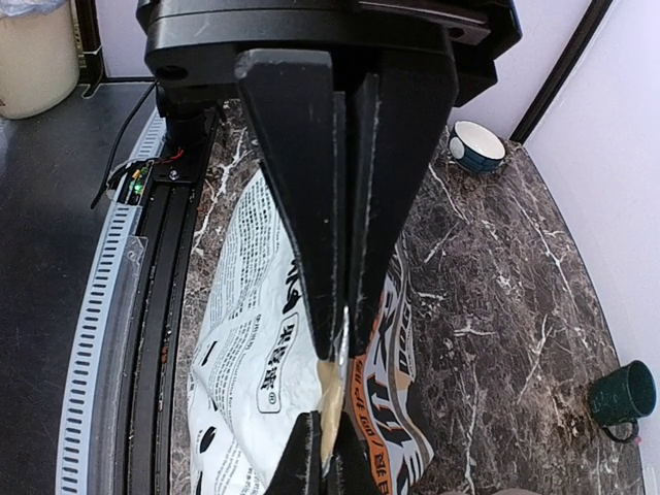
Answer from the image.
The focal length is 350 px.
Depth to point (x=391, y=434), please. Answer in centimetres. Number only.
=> 14.1
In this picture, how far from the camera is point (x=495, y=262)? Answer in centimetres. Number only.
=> 51.9
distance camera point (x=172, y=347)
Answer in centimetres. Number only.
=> 35.7
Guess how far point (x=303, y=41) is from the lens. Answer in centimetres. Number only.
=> 6.3
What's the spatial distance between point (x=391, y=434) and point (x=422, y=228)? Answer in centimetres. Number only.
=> 42.1
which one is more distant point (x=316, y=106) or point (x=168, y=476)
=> point (x=168, y=476)
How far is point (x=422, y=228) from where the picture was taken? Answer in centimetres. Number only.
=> 52.6
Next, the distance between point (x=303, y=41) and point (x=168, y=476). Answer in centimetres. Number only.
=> 37.8
